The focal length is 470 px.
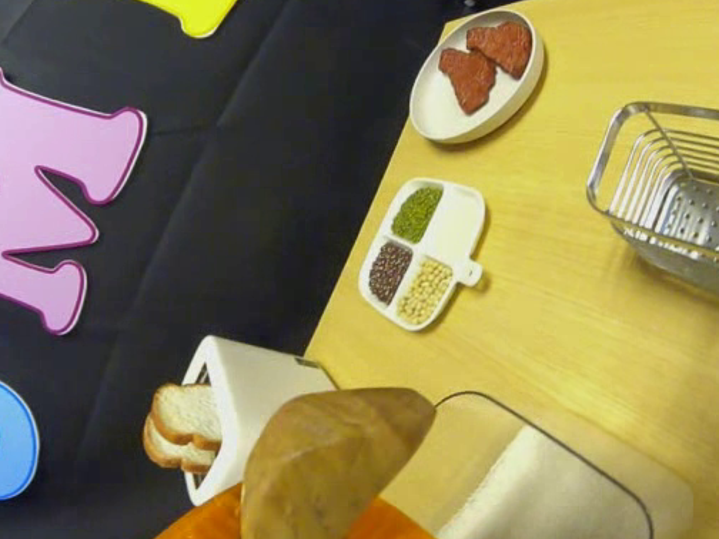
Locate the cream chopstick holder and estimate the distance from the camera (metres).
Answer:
(243, 392), 0.394 metres

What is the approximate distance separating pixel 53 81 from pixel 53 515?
77.1 centimetres

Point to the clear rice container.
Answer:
[547,509]

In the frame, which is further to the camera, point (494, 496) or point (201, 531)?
point (494, 496)

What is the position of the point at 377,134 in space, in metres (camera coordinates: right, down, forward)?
(0.035, -0.248, 0.717)

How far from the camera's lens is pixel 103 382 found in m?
0.57

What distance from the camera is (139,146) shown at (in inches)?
21.83

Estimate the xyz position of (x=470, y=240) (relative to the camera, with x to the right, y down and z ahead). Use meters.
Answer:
(0.109, -0.032, 0.438)

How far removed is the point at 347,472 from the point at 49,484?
28.78 inches

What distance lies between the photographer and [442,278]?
450 millimetres

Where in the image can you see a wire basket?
(696, 196)

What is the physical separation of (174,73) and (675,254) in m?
0.64

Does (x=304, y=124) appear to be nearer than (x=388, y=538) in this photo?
No

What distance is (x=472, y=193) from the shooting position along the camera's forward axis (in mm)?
457

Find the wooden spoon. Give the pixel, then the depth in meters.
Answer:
(323,481), 0.084 meters

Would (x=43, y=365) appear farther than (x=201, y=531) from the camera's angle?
Yes

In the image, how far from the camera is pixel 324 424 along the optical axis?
0.301 feet

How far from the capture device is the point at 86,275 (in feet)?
1.79

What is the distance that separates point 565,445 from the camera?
0.920 feet

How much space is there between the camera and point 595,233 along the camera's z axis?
334 millimetres

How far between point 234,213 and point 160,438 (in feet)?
1.26
